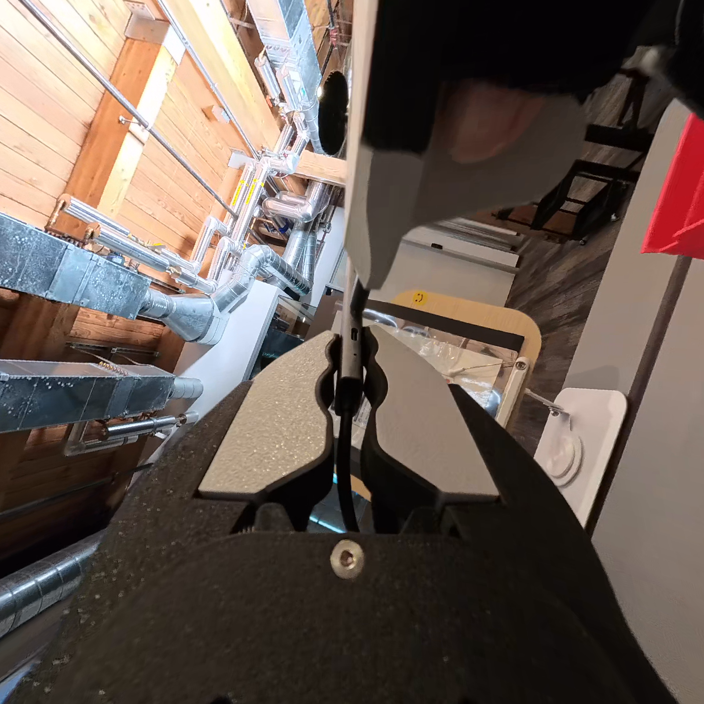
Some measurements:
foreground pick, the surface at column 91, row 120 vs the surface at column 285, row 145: The surface at column 91, row 120
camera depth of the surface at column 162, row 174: 2.54 metres
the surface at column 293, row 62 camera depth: 2.38 metres
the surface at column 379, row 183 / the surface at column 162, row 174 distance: 3.32 metres
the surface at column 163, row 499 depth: 0.06 metres
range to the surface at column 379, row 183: 0.07 metres
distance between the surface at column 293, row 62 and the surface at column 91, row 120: 1.55 metres
